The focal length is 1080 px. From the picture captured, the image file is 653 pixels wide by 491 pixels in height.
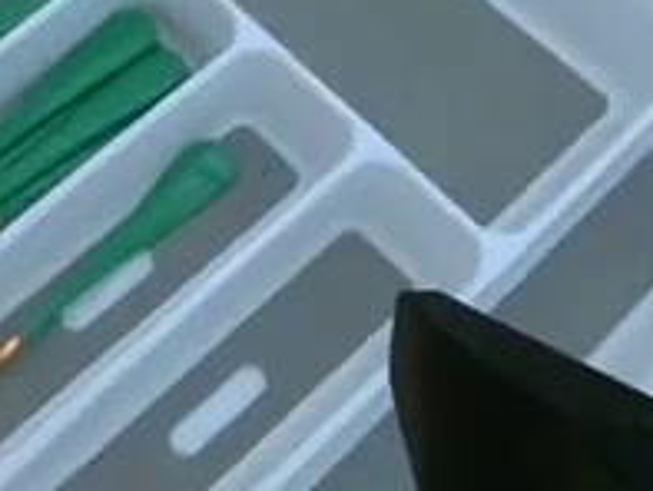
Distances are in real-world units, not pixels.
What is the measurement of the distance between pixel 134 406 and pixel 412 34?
0.641 feet

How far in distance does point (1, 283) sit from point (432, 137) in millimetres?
182

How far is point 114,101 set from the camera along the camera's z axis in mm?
414

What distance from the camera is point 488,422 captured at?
0.094 meters

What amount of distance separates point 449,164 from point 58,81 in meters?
0.158

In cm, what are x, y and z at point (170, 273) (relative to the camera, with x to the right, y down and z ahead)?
(-5.9, 1.1, 40.7)

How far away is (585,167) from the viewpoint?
0.449 m

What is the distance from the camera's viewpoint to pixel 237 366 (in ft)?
1.310

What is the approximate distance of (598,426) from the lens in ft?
0.274

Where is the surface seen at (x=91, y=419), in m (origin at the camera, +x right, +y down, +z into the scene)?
(-0.080, 0.059, 0.363)

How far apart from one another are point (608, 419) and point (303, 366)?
322mm

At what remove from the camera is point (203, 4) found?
1.349 feet

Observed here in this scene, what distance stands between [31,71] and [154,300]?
0.101 meters

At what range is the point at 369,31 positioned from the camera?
0.461 meters

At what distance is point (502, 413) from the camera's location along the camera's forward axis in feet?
0.302

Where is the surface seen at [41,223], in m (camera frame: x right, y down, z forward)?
(-0.101, -0.007, 0.372)

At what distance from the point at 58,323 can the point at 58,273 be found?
19 mm

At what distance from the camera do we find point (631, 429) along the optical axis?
8.4 centimetres
